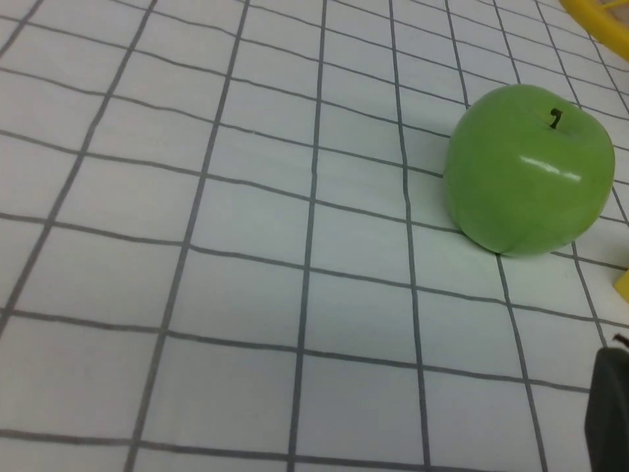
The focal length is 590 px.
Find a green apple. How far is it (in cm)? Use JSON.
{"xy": [529, 171], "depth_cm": 24.0}
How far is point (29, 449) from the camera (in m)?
0.155
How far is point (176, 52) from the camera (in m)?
0.290
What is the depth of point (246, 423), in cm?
18.1
